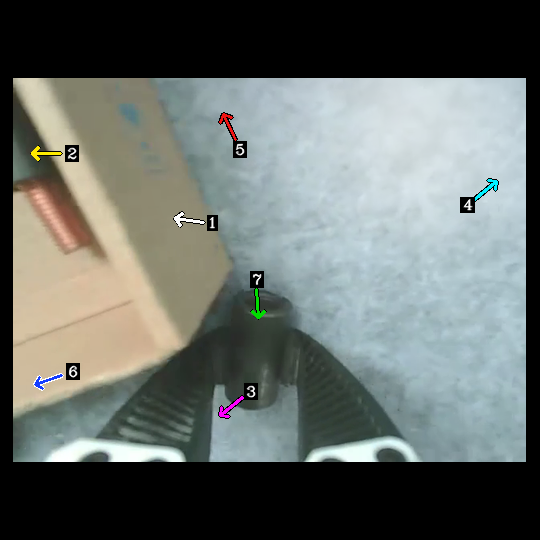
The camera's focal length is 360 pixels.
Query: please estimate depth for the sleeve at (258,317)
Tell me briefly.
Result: Maybe 10cm.
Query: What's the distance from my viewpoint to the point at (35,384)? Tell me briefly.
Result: Approximately 8cm.
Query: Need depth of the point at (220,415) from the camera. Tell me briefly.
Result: Close to 13cm.
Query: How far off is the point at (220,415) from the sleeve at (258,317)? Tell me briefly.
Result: Roughly 5cm.
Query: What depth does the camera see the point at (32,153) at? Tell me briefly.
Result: Somewhere near 9cm.
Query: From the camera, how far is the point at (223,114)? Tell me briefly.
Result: Maybe 10cm.
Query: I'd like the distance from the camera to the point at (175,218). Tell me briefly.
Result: The point at (175,218) sits about 8cm away.
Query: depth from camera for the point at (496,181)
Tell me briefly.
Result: It's 10cm away.
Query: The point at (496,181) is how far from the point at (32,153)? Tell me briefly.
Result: 12cm or so.
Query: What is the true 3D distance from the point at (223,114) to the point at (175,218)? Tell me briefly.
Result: My estimate is 4cm.
